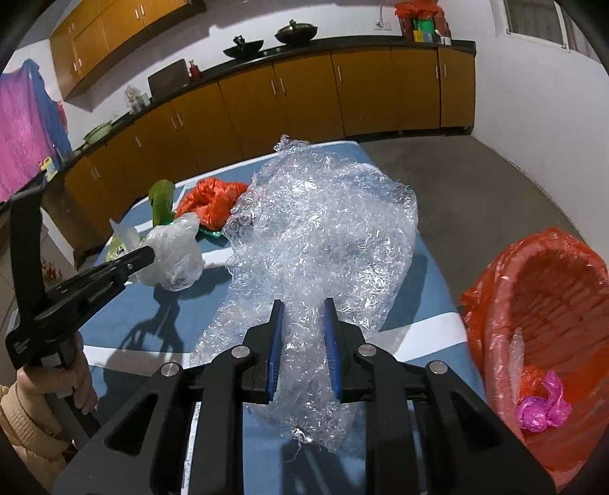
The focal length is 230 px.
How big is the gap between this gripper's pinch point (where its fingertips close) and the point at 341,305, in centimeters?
2.3

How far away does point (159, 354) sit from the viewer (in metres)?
0.18

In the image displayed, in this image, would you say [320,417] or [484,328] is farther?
[484,328]

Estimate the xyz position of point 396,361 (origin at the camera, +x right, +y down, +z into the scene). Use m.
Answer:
(0.031, 0.039, 0.068)

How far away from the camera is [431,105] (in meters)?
1.31

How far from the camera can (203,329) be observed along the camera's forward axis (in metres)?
0.19

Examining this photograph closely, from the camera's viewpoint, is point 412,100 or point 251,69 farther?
point 412,100

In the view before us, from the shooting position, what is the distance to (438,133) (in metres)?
1.52

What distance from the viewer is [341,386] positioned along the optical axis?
63 mm

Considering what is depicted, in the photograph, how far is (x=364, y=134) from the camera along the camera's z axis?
61.08 inches

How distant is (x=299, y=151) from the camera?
16.6cm

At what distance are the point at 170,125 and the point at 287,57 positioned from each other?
0.93m

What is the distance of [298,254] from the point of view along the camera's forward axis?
0.13 metres

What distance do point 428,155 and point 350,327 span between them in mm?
1561

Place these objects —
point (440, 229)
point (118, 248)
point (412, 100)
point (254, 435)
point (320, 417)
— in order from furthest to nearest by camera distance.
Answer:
1. point (412, 100)
2. point (440, 229)
3. point (118, 248)
4. point (254, 435)
5. point (320, 417)

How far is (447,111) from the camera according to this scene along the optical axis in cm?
131.7

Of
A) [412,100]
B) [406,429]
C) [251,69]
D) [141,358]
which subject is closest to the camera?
[406,429]

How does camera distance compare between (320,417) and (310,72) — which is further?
(310,72)

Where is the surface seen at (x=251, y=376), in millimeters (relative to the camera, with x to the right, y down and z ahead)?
(-17, 42, 66)

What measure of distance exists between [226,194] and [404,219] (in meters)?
0.20

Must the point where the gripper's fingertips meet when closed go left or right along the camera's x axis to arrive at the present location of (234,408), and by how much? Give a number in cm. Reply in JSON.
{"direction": "left", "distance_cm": 2.0}

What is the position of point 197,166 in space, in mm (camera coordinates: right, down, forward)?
(-815, -617, 1581)

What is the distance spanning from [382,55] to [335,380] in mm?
1707

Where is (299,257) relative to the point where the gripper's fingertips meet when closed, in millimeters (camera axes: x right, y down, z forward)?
(-4, -31, 1)

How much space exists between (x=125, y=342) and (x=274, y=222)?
0.736 feet

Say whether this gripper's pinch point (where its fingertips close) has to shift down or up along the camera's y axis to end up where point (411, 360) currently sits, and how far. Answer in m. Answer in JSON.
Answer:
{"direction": "down", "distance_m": 0.041}

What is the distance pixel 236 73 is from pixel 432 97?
1.36m
